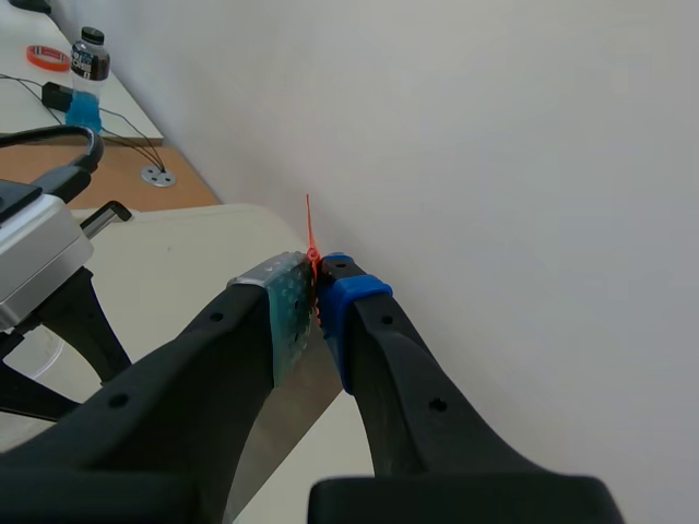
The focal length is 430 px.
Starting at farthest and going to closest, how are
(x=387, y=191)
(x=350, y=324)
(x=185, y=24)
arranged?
(x=185, y=24) → (x=387, y=191) → (x=350, y=324)

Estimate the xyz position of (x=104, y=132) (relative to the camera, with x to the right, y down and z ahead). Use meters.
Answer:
(-0.585, -0.294, 0.980)

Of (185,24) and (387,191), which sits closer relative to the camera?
(387,191)

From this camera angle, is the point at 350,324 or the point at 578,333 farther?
the point at 578,333

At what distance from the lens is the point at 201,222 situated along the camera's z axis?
1.961ft

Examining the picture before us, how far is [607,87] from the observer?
1.580 ft

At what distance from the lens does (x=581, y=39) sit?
487mm

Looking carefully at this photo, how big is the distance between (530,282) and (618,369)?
6.02 inches

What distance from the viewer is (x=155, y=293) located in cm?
48.0

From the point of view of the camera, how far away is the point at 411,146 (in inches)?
25.94

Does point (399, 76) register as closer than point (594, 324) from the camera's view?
No

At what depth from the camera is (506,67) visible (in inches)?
21.48

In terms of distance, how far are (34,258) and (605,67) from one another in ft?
1.84

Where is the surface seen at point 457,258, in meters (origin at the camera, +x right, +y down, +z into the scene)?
(0.153, -0.002, 0.652)

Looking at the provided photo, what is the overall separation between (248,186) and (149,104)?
43.9cm

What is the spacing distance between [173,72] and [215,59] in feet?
0.58

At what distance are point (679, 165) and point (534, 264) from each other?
0.20 metres

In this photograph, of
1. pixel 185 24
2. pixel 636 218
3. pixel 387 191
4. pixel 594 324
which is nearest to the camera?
pixel 636 218

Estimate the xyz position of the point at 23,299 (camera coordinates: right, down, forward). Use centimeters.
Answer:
(-14.4, 1.8, 18.3)

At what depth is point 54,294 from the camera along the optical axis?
195mm

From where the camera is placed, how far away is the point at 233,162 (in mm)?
946

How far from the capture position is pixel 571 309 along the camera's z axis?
1.839 ft

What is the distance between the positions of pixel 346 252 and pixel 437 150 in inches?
10.18
